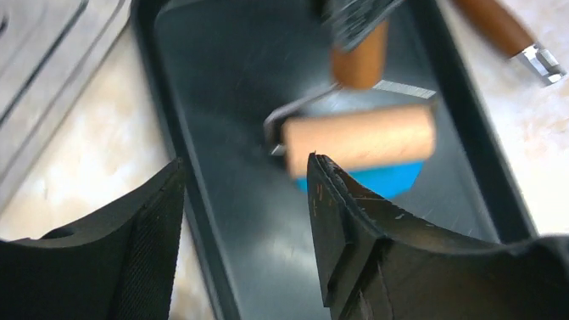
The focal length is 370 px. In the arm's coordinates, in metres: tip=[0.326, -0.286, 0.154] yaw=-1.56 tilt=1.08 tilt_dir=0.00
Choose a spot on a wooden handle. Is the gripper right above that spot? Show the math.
Wooden handle: pixel (492, 19)
Where the gripper would land: (247, 178)
Error right in the image ≈ 0.200 m
Error up in the image ≈ 0.128 m
Image right, in the arm's axes = (cos(yaw), sin(yaw)) = (cos(-1.56), sin(-1.56)) = (0.011, -1.000)
Image up, in the arm's axes = (-sin(yaw), cos(yaw)) = (1.000, 0.011)
Move = error right * image right + error up * image up = 0.200 * (0.011, -1.000) + 0.128 * (1.000, 0.011) = (0.130, -0.199) m
New position = tip + move = (0.326, -0.286) + (0.130, -0.199) = (0.456, -0.485) m
Distance to move = sqrt(0.130^2 + (-0.199)^2) = 0.238 m
Lined up (within 0.02 m)? 0.238 >= 0.02, so no
